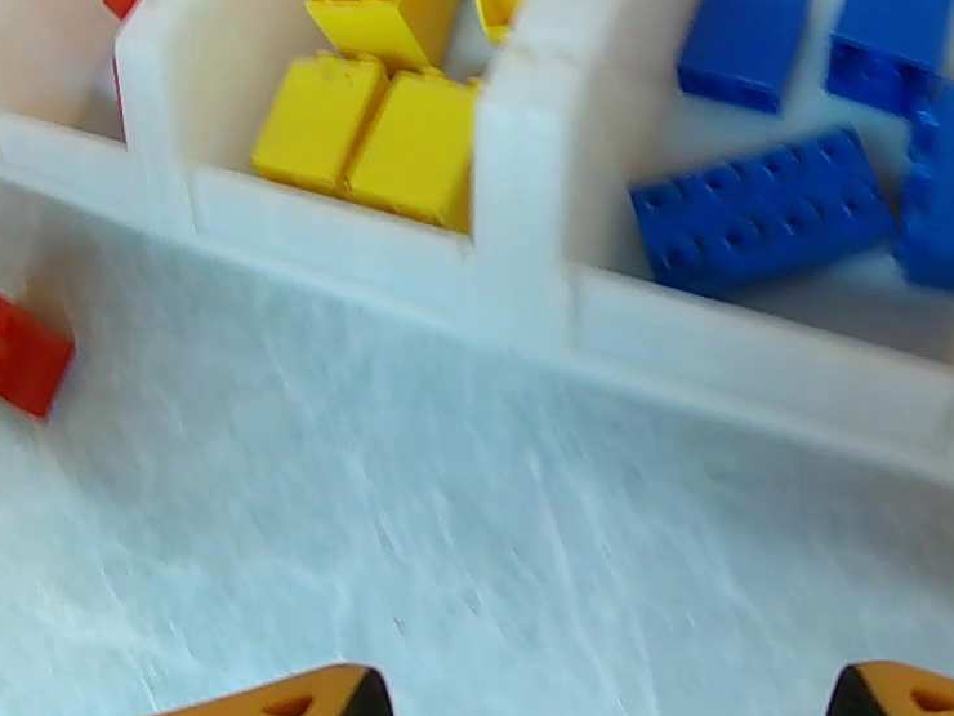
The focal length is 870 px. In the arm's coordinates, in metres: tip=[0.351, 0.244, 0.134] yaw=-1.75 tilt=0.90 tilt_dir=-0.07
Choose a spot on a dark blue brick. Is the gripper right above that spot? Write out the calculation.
Dark blue brick: at (892, 27)
Where the gripper would land: (670, 644)
Offset right in the picture ~ 0.070 m
Offset up in the picture ~ 0.154 m
Picture right, in the arm's axes = (cos(yaw), sin(yaw)) = (cos(-1.75), sin(-1.75)) = (-0.178, -0.984)
Picture up, in the arm's axes = (-sin(yaw), cos(yaw)) = (0.984, -0.178)
Move = offset right * picture right + offset up * picture up = 0.070 * (-0.178, -0.984) + 0.154 * (0.984, -0.178) = (0.139, -0.096) m
Target = tip + move = (0.351, 0.244) + (0.139, -0.096) = (0.490, 0.148) m
Distance to move = sqrt(0.139**2 + (-0.096)**2) = 0.169 m
Lined up (within 0.02 m)? 0.169 >= 0.02, so no
